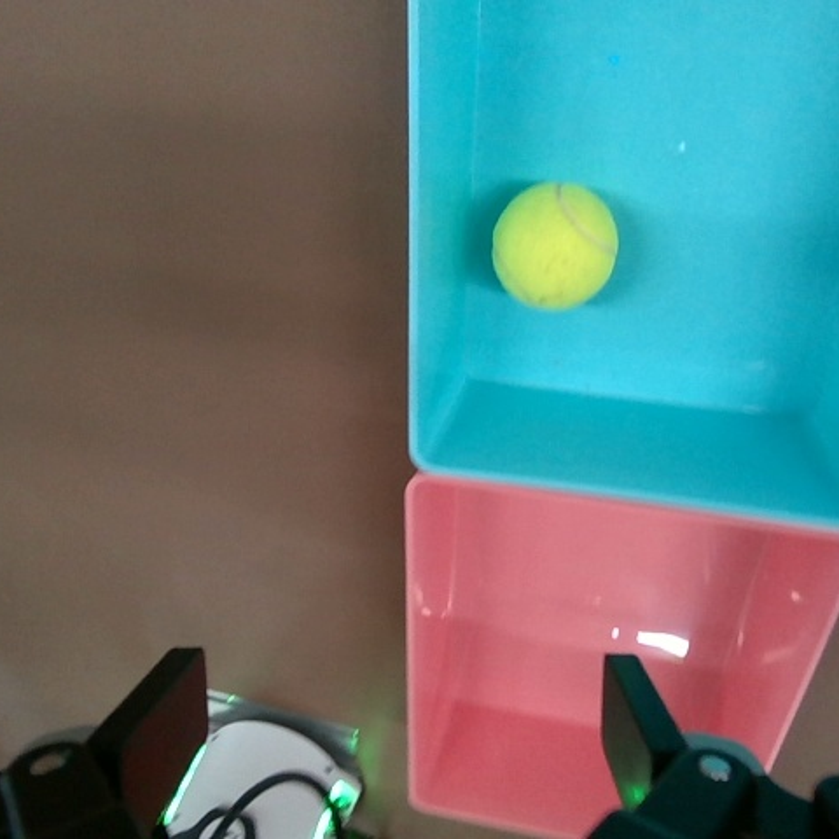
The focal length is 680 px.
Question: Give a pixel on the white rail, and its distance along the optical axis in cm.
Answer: Can't see any white rail

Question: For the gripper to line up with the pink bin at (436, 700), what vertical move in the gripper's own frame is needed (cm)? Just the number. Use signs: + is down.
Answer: +20.5

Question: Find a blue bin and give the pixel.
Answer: (436, 264)

